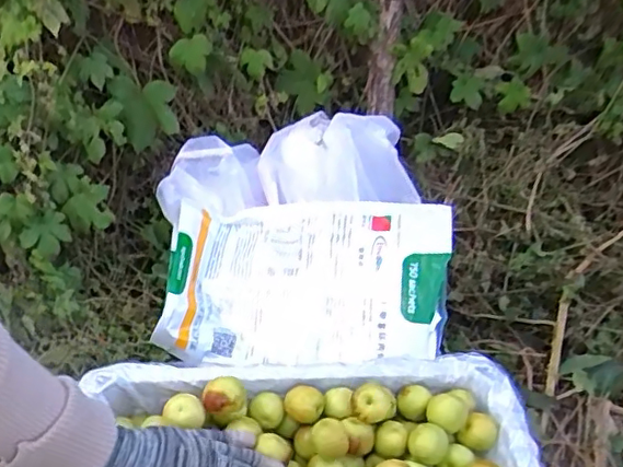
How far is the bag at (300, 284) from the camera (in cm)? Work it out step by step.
Edge pixels: (165, 284), (445, 284)
Real size: about 37.8 cm
Size in the image = 445 - 165 = 280 px
Focal length: about 640 px
Distance from the camera = focal length * real size / size in the image = 640 * 37.8 / 280 = 86.4 cm
